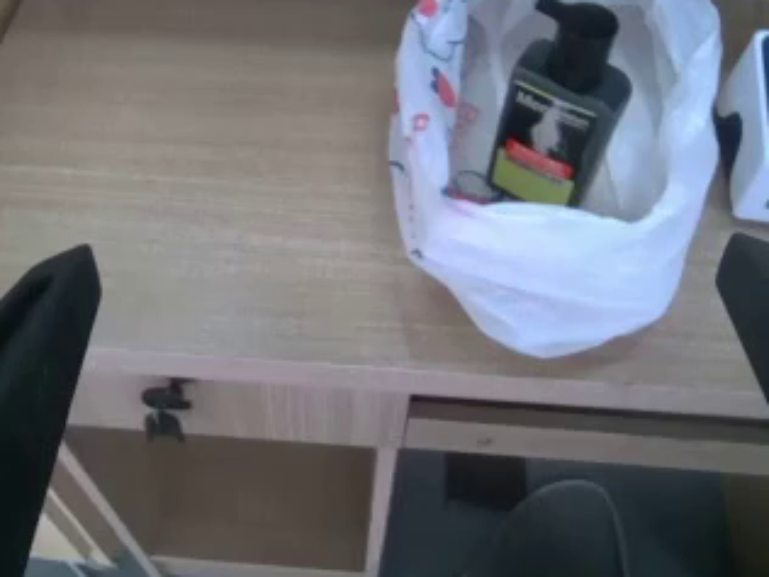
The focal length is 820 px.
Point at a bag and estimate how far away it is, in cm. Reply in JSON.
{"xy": [560, 276], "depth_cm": 40.9}
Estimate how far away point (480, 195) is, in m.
0.521
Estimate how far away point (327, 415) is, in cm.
54.1
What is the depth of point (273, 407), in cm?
53.5
